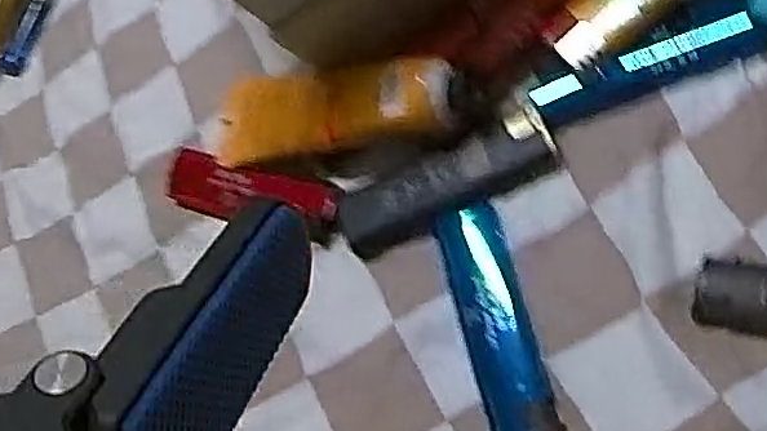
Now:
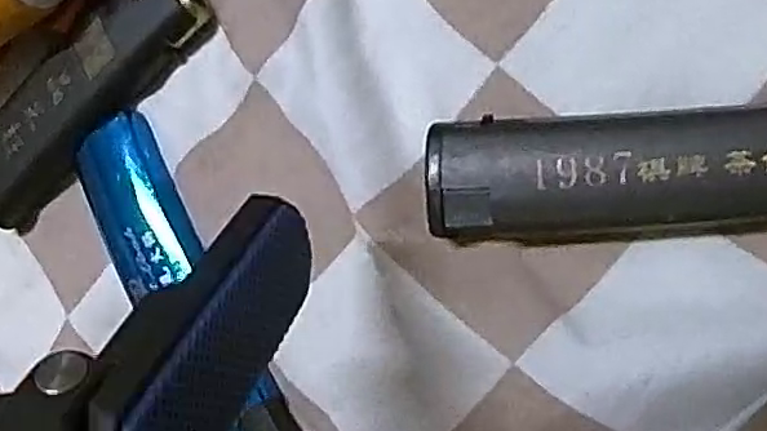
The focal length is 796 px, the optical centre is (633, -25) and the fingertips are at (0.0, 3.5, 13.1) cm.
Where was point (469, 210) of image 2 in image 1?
[716, 308]
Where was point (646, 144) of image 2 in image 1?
out of view
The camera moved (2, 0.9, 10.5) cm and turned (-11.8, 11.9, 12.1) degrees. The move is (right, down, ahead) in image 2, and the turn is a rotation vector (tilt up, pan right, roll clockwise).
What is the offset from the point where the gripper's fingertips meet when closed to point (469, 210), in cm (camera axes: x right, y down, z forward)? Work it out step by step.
Match in image 1: (716, 308)
Lens distortion: too large to triangulate
Depth ≈ 12.5 cm
Right of the camera ≈ -2.7 cm
Down from the camera ≈ 3.9 cm
Offset = (right, down, depth) − fingertips = (-2.7, 3.9, 12.5) − (0.0, 3.5, 13.1) = (-2.7, 0.4, -0.6) cm
If I closed now, would that point be between the fingertips? maybe
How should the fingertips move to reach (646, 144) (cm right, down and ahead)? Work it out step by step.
Match in image 1: out of view, so can't triangulate
Depth ≈ 12.6 cm
Right of the camera = (x − centre x) × depth ÷ focal length = (646 − 633) × 12.6 ÷ 796 = 0.2 cm
Down from the camera = (y − centre y) × depth ÷ focal length = (144 − (-25)) × 12.6 ÷ 796 = 2.7 cm
Offset = (right, down, depth) − fingertips = (0.2, 2.7, 12.6) − (0.0, 3.5, 13.1) = (0.2, -0.8, -0.5) cm
If I closed now, would that point be between the fingertips? yes
